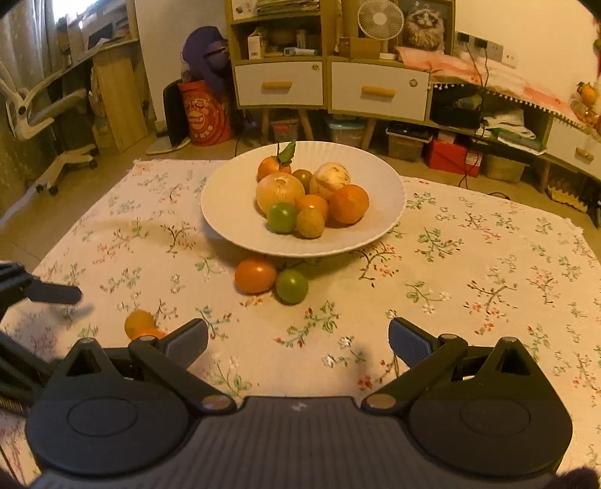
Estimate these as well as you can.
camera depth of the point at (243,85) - 98.6 cm.
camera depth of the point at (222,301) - 23.4 cm.
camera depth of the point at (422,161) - 105.6 cm.
